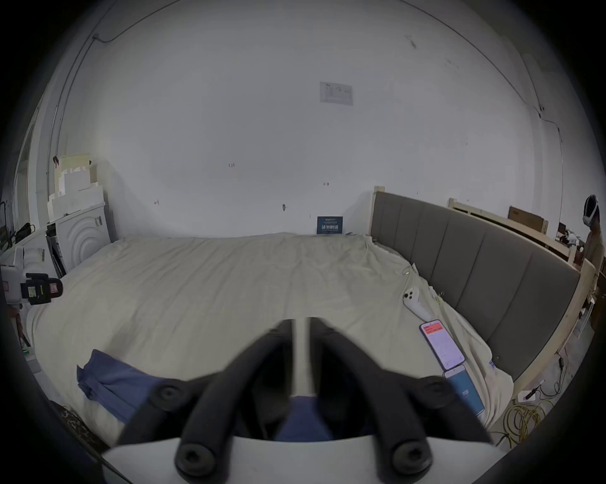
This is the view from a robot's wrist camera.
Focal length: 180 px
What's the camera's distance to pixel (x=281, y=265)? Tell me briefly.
Pixel (x=281, y=265) has a depth from the camera of 29.6 inches.

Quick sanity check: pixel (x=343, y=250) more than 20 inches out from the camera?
Yes.

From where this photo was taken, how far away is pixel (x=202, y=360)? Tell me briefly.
The range from the camera to pixel (x=202, y=360) is 12.3 inches.

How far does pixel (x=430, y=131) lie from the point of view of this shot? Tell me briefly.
Pixel (x=430, y=131) sits 39.8 inches from the camera.

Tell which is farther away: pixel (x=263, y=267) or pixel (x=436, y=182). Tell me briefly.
Of pixel (x=263, y=267) and pixel (x=436, y=182), the one farther from the camera is pixel (x=436, y=182).

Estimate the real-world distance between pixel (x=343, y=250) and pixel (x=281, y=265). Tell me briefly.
Pixel (x=343, y=250) and pixel (x=281, y=265) are 13.2 inches apart.

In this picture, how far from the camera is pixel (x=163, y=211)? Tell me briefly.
Measured from the camera, pixel (x=163, y=211) is 41.7 inches away.

